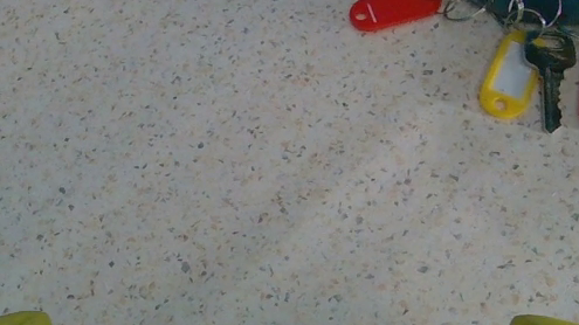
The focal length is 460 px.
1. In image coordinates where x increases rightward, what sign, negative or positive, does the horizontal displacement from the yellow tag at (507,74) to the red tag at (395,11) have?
negative
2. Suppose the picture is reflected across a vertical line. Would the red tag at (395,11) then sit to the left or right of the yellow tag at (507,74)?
right
